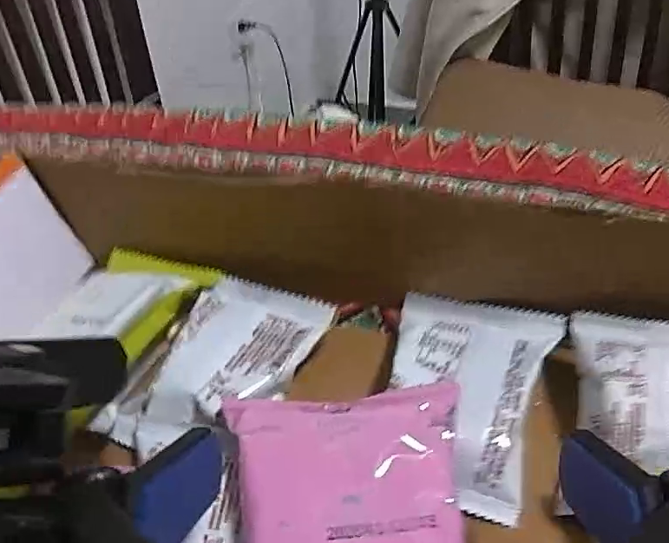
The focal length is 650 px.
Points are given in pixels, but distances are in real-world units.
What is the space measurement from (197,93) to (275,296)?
1.14 meters

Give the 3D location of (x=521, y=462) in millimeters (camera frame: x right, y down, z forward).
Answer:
(62, 64, 203)

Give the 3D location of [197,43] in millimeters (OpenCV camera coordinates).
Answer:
(-289, -468, 1255)

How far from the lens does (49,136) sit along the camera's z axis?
0.43 m

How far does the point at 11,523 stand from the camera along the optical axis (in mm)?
77

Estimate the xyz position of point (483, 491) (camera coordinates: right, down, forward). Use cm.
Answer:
(4.7, 7.1, 19.4)

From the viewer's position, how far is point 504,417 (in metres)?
0.21

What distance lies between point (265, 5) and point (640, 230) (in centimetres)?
145.4

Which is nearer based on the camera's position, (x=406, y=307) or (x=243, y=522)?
(x=243, y=522)

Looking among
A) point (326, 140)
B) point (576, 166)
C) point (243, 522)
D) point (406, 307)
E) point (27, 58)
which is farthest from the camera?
point (27, 58)

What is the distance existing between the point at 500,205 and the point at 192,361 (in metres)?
0.12

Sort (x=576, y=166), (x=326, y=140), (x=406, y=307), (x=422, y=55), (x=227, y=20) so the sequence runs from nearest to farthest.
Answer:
(x=406, y=307)
(x=576, y=166)
(x=326, y=140)
(x=422, y=55)
(x=227, y=20)

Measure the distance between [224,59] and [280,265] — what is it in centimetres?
122.3

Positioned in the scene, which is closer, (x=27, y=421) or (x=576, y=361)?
(x=27, y=421)

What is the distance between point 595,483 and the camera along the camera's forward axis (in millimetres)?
107

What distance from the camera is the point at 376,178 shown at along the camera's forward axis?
228 mm

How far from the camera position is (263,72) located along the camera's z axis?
154.6cm

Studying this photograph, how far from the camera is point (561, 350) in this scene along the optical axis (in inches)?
9.28

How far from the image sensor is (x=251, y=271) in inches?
10.73

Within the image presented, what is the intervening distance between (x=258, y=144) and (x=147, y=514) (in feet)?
1.04

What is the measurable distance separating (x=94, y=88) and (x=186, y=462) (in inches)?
36.57

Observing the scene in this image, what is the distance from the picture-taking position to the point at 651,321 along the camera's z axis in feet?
0.71

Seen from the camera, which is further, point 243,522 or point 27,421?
point 243,522
